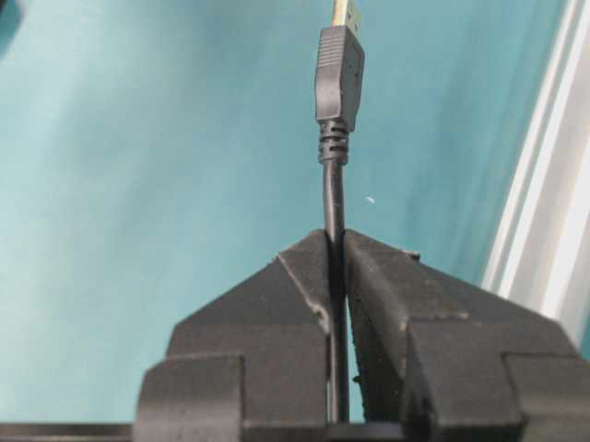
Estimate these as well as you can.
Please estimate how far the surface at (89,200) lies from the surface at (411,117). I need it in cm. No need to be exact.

13

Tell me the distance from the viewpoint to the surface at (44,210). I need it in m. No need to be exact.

0.23

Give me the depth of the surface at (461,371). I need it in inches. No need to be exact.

3

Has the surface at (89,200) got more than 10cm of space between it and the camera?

yes

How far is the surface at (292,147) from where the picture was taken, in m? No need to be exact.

0.24

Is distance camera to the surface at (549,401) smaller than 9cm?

yes

